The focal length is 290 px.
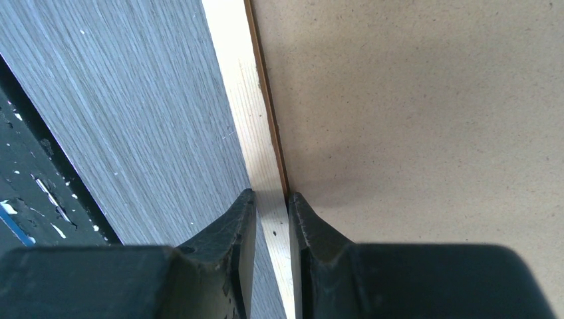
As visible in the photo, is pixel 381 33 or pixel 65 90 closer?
pixel 381 33

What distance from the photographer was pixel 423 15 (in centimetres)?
10.5

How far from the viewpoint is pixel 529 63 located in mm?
109

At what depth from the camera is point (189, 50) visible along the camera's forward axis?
126 mm

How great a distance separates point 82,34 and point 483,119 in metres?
0.180

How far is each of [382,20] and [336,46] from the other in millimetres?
19

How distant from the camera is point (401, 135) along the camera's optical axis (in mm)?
131

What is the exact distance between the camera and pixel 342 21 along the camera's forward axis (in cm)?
10.9

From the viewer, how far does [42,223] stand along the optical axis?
0.195m

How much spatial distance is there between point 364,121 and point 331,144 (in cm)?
1.8

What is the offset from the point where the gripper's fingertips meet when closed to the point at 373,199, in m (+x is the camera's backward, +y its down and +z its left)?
(-0.002, 0.001, -0.053)

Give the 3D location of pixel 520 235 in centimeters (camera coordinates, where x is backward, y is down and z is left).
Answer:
(-15.1, 3.9, -12.9)

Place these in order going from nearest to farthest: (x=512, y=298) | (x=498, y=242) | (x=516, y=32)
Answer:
1. (x=512, y=298)
2. (x=516, y=32)
3. (x=498, y=242)

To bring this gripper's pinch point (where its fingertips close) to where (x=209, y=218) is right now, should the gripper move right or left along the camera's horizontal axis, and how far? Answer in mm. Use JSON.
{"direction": "left", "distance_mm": 40}

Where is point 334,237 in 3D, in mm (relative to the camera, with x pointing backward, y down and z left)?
(-86, 22, -17)

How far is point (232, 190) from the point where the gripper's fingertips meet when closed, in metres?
0.027

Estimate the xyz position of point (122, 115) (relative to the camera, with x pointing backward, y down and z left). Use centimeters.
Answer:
(-14.6, -2.4, 8.0)

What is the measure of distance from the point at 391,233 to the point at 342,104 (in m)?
0.083

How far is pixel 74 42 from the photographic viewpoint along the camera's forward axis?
13.0 centimetres

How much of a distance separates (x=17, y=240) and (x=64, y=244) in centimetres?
3.3

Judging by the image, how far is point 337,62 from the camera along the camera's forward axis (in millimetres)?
117

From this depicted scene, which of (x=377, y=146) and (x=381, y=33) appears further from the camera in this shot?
(x=377, y=146)

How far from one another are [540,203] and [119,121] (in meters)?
0.215

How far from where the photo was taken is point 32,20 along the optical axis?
0.416 feet

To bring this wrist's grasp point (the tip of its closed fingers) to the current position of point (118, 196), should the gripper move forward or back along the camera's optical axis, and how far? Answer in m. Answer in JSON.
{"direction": "forward", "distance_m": 0.026}

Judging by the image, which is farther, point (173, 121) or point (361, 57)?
point (173, 121)

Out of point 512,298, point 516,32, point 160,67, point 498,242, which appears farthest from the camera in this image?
point 498,242
